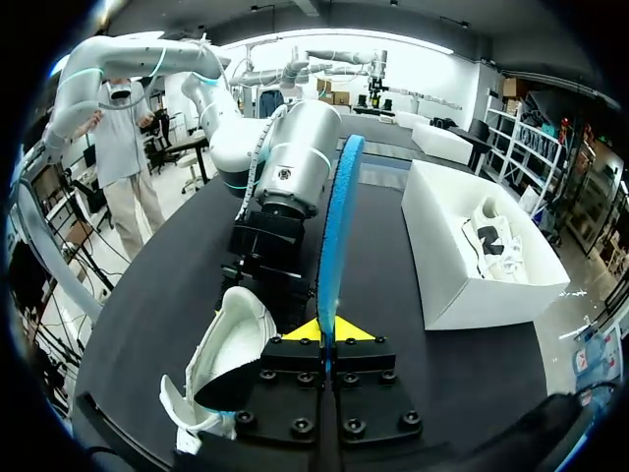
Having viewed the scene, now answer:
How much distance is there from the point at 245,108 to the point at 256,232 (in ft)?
6.171

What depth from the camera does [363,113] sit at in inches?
116.29

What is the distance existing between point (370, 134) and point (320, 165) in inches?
47.32

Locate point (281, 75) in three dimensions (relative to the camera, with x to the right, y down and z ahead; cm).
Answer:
(-33.9, -118.4, 108.4)

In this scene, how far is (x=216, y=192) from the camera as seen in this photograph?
59.5 centimetres

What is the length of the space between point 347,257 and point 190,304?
0.316 meters

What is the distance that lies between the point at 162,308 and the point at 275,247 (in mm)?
283

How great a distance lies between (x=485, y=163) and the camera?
321.2 cm

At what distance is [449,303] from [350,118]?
2.019 m

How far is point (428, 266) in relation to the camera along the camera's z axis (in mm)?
323

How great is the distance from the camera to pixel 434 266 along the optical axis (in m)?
0.298

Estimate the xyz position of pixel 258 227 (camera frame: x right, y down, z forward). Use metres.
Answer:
(-0.085, -0.017, 0.241)

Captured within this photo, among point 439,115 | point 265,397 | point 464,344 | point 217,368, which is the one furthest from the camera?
point 439,115

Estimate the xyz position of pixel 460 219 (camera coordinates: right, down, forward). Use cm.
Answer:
(38.5, -6.5, 51.7)

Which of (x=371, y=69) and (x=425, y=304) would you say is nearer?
(x=425, y=304)

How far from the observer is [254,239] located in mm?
217

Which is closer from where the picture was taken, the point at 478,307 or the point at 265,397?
the point at 265,397

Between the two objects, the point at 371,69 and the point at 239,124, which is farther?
the point at 371,69

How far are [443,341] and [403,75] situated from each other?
446.0 centimetres

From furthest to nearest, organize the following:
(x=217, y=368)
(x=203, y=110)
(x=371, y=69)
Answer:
(x=371, y=69) > (x=203, y=110) > (x=217, y=368)

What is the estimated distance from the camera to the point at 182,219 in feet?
1.585

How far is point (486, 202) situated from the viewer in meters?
0.414

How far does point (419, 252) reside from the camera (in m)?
0.379
